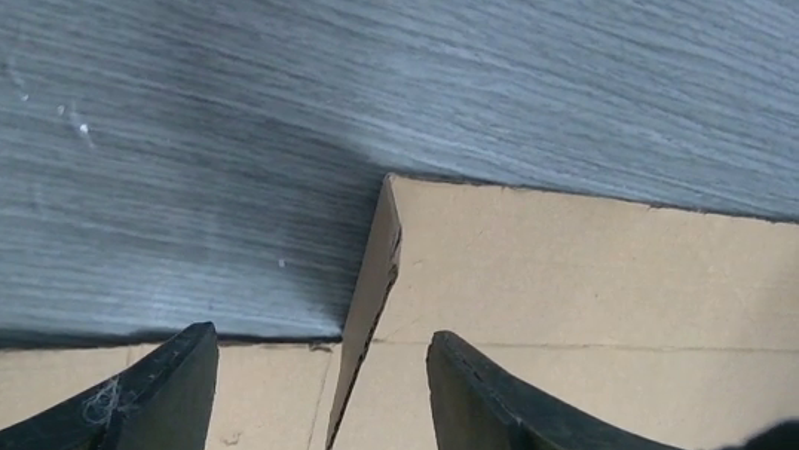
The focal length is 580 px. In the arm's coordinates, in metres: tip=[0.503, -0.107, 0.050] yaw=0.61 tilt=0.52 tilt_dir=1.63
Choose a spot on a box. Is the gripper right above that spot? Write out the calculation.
Box: at (645, 314)
Where the gripper would land: (286, 274)
Gap right in the image ≈ 0.145 m
Gap up in the image ≈ -0.035 m
Image right, in the arm's axes = (cos(yaw), sin(yaw)) = (cos(0.61), sin(0.61)) = (0.820, 0.573)
Image up, in the arm's axes = (-sin(yaw), cos(yaw)) = (-0.573, 0.820)
Move = gap right × image right + gap up × image up = 0.145 × (0.820, 0.573) + (-0.035) × (-0.573, 0.820) = (0.139, 0.054) m
New position = tip + move = (0.503, -0.107) + (0.139, 0.054) = (0.642, -0.053) m
Length of the move = √(0.139² + 0.054²) = 0.149 m
Lined up (within 0.02 m)? 0.149 ≥ 0.02, so no
